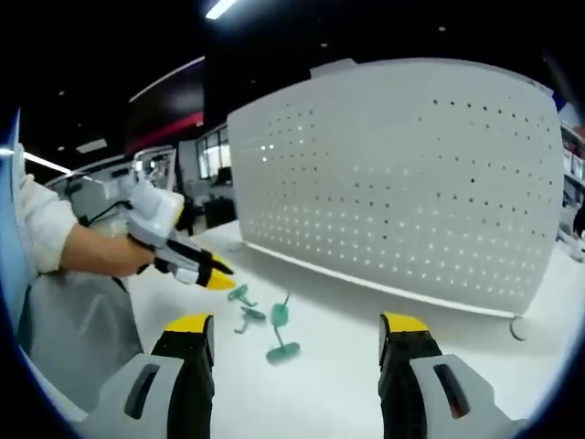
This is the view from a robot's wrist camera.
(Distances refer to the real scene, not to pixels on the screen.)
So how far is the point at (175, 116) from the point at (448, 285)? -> roughly 1.026m
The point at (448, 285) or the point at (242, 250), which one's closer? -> The point at (448, 285), it seems.
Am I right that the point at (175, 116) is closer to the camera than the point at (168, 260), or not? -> nope
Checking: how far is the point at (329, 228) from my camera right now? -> Depth: 0.345m.
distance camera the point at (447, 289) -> That's 0.227m.
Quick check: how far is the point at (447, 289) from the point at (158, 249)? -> Looks like 0.427m.
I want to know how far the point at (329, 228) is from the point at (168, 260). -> ~0.267m
